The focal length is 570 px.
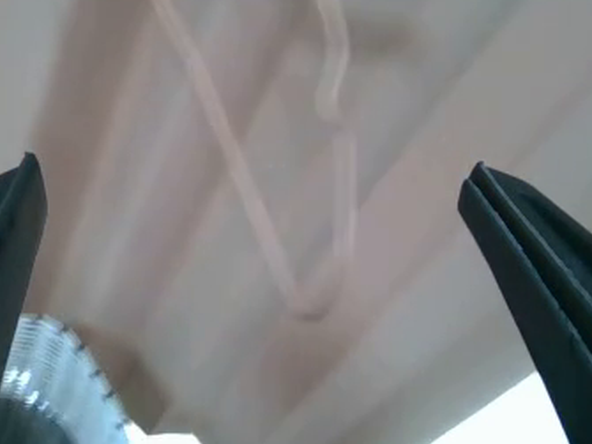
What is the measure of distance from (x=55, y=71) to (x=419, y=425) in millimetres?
796

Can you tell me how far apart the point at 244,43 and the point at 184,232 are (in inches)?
12.86

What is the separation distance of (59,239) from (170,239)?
17.6 centimetres

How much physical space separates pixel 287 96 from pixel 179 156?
0.170m

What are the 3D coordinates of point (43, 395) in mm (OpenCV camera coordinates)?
(-342, 235, 738)

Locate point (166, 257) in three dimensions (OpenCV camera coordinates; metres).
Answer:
(-0.206, 0.055, 0.889)

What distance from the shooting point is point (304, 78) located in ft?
2.183

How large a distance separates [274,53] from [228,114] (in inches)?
3.93

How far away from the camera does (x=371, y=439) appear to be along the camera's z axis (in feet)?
3.467

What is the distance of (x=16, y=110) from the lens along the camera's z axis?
0.690 m

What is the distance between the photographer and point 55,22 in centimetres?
60.6

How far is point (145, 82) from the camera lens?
0.666m

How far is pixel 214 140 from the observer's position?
730mm

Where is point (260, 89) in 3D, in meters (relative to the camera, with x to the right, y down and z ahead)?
(-0.044, -0.158, 0.675)

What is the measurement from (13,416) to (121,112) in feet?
1.500

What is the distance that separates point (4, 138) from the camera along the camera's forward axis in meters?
0.722

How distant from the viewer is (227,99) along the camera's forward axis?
2.247ft

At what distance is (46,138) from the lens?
0.722m
